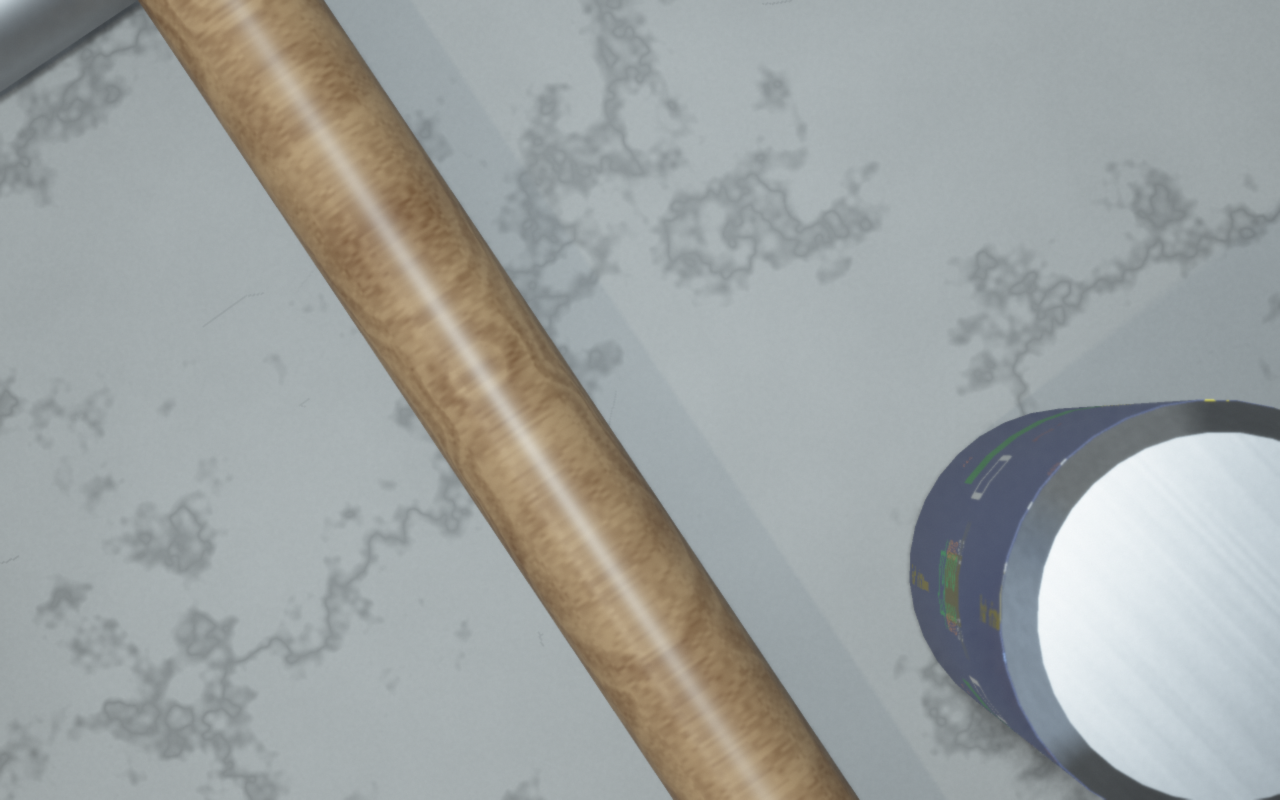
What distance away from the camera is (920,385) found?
50.1cm

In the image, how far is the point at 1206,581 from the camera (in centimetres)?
36.7

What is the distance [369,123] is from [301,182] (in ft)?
0.05

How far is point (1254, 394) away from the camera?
50.1 centimetres

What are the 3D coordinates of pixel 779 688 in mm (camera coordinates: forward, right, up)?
(484, 22, -46)

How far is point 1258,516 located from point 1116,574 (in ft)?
0.06

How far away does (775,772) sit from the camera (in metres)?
0.48

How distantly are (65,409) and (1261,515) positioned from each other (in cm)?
21.8

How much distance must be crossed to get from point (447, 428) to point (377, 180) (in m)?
0.04

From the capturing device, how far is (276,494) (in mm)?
501

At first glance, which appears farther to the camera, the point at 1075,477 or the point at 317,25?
the point at 317,25

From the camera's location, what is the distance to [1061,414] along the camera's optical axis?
44.9cm

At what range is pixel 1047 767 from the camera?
500 mm

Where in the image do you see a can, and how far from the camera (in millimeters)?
(1117, 592), 367 millimeters

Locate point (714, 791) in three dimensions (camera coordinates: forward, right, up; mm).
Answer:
(476, 12, -62)

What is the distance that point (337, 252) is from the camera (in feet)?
1.57

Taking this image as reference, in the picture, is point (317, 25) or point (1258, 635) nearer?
point (1258, 635)
